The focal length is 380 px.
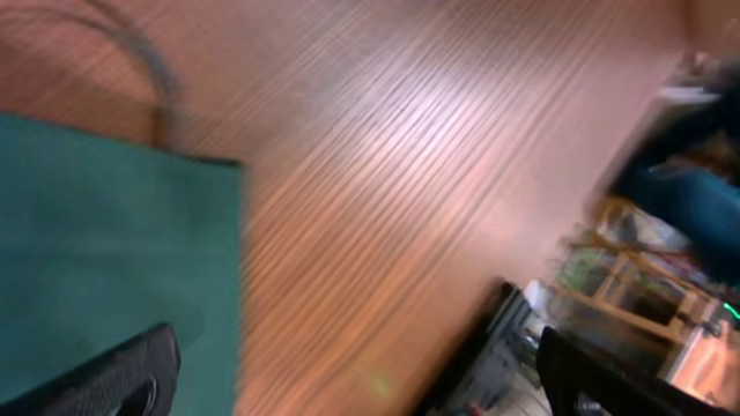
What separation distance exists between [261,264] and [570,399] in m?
0.156

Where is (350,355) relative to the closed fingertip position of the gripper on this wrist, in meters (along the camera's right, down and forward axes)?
(-0.011, 0.069, 0.167)

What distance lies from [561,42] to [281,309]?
293 millimetres

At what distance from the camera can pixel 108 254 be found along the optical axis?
0.157 meters

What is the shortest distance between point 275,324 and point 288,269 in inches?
1.34

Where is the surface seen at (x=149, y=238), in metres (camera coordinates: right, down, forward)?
(-0.096, 0.014, 0.165)

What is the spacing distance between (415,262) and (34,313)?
0.209 metres

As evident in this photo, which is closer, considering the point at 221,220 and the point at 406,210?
the point at 221,220

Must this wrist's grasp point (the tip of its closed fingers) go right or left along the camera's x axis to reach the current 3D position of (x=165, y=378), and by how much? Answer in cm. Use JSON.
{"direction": "left", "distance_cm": 4.7}

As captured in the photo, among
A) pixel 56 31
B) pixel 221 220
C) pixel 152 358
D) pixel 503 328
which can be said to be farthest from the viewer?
pixel 503 328

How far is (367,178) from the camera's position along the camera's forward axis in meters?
0.225

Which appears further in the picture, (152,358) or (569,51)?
(569,51)

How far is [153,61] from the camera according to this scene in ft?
0.483

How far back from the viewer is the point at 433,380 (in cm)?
33.2

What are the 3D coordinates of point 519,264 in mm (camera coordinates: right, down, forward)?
(148, 56, 363)

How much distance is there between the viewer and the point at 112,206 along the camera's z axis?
0.503 ft

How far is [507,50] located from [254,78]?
18.5cm

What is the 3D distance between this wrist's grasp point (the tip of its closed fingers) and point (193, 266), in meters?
0.119

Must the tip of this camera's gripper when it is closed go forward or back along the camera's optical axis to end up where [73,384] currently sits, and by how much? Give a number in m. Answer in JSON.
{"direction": "back", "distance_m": 0.032}

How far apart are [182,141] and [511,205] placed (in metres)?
0.264

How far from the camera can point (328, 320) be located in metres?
0.240

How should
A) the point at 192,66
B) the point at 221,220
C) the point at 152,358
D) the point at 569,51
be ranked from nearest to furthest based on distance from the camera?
the point at 152,358
the point at 192,66
the point at 221,220
the point at 569,51

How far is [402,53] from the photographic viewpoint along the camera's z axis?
0.215m

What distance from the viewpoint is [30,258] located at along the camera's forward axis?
142 mm

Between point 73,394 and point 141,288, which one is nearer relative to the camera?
point 73,394

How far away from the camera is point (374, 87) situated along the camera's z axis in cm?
21.0

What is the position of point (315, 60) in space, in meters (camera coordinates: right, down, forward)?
(-0.025, -0.072, 0.185)
